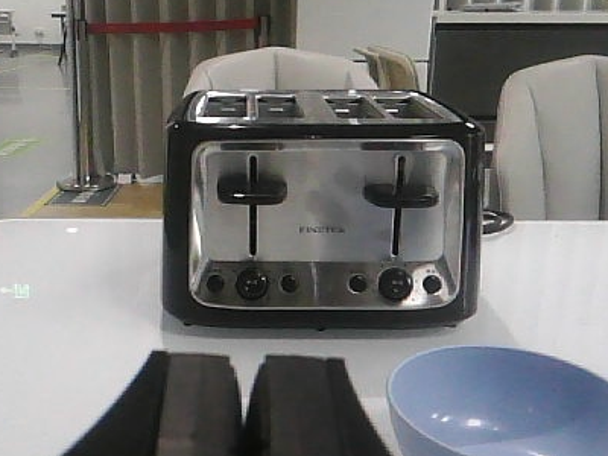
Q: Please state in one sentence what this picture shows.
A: The picture shows a black and silver four-slot toaster on a white table, with a blue bowl and dark gripper fingers in the foreground.
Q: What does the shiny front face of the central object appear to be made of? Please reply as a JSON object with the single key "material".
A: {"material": "metal"}
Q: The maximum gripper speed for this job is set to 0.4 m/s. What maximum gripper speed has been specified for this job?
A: The specified maximum gripper speed is 0.4 m/s.
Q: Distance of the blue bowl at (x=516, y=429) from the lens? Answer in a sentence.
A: The z-distance from the camera to the blue bowl at (x=516, y=429) is 18.6 in.
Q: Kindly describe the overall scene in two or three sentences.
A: A black and silver toaster with two levers stands on a white table, and a blue bowl sits at the lower right. Two dark gripper fingers extend into view from the bottom edge. Behind the table are light-coloured chairs, a curtain and a post with a red barrier belt.
